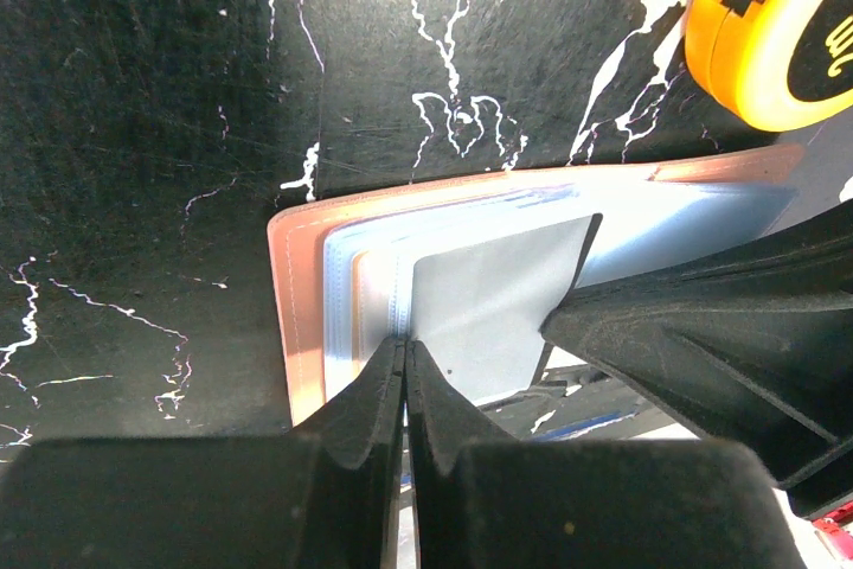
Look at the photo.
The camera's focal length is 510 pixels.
* **the yellow tape measure horizontal side vs hand:** right
* **end effector approach distance the yellow tape measure:** 0.5 in
